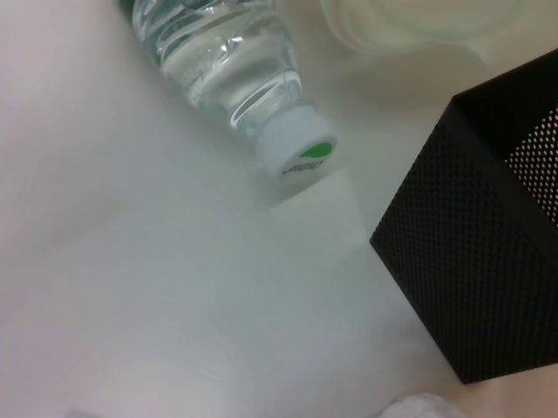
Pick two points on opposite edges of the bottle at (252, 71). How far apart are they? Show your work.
True span ~ 5.0 cm
Endpoints: (189, 101), (293, 52)
Span in the image = sqrt((293 - 189)**2 + (101 - 52)**2) = 115 px
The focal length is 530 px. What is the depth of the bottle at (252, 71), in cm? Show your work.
Distance = focal length * true span / span in the image = 530 * 5.0 / 115 = 23.0 cm
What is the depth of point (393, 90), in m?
0.27
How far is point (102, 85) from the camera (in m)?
0.26
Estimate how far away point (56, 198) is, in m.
0.24
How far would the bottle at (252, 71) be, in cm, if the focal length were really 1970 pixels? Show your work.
Distance = focal length * true span / span in the image = 1970 * 5.0 / 115 = 85.7 cm
